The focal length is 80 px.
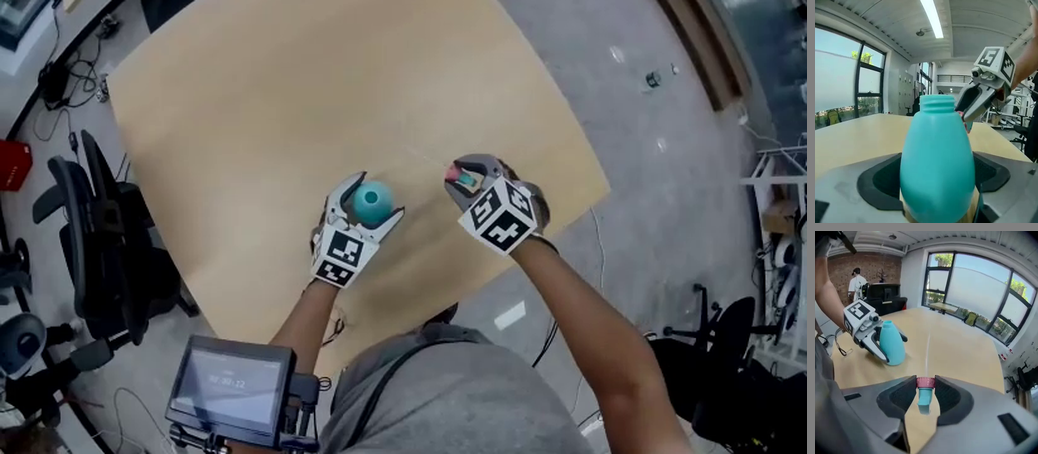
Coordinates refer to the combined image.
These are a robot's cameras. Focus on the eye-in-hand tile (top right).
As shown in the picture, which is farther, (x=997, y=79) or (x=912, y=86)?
(x=912, y=86)

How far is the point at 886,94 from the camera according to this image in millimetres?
2465

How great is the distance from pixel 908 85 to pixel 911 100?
62.9 centimetres

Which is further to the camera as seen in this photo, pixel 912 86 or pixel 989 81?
pixel 912 86

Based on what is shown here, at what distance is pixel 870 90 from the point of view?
7.058 ft

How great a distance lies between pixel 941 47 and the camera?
2.408 metres

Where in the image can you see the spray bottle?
(937, 158)

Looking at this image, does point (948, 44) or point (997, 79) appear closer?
point (997, 79)

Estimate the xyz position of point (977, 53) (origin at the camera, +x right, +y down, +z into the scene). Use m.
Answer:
(1.881, -2.331, 2.232)

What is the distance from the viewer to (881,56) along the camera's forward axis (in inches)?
90.85

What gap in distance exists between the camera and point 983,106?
0.471ft

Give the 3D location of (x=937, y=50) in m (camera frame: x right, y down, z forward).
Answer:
(0.369, -2.444, 2.644)

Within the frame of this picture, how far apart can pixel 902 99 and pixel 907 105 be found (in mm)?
338

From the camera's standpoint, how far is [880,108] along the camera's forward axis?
2.582m

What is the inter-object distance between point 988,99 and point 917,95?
391.0 cm

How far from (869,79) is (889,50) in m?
1.209

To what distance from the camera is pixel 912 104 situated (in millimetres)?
3170

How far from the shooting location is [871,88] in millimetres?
2192
